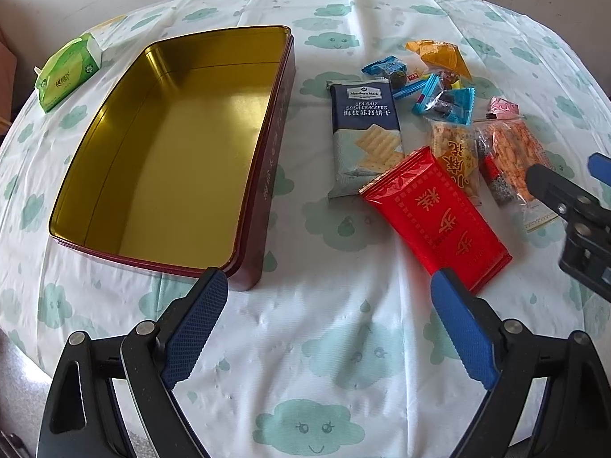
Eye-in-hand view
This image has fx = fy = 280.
**Is the width of the blue cracker pack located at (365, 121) greater than 7 centimeters? Reply YES or NO.**
NO

**As seen in the frame, should the blue cracker pack be carried up or down to reach the red packet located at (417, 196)?**
down

